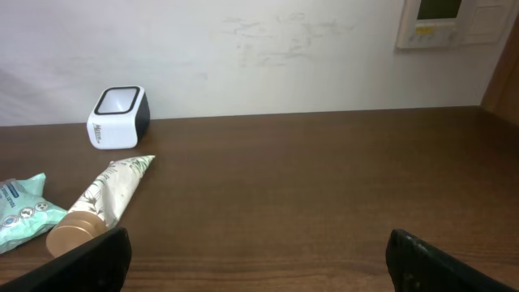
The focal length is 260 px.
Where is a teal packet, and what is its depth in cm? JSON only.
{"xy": [29, 214], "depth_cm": 30.0}
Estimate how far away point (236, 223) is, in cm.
33.1
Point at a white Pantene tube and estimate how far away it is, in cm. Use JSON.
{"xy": [96, 211], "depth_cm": 30.4}
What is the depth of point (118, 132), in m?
0.492
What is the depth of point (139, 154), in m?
0.487
